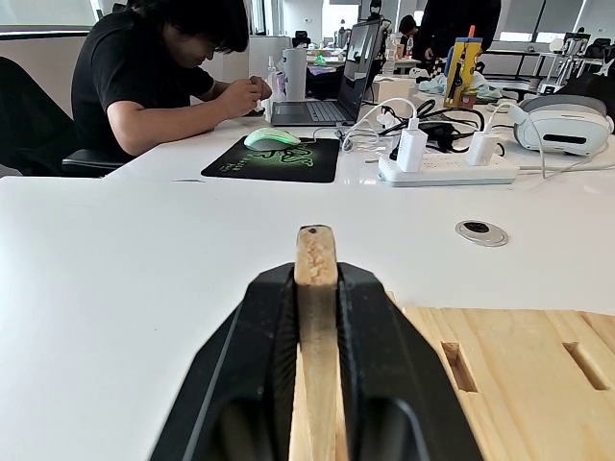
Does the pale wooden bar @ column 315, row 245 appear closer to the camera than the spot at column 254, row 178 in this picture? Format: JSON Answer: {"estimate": true}
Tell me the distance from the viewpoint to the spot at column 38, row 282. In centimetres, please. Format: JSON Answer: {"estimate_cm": 28.5}
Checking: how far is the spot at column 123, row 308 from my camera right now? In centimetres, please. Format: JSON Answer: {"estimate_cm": 26.0}
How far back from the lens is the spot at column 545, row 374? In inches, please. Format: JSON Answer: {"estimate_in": 7.2}
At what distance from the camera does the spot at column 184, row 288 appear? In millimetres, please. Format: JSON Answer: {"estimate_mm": 282}
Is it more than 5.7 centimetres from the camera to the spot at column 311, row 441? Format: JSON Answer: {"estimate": true}
